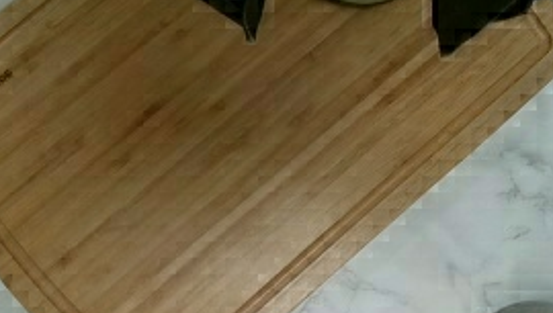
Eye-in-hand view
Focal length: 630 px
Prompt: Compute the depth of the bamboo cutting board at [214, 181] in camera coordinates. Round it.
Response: Approximately 44 cm.

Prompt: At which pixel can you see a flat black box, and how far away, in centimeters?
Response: Can't see any flat black box.

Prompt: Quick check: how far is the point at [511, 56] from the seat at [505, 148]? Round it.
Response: Not found.

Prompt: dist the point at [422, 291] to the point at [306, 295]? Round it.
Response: Approximately 8 cm.

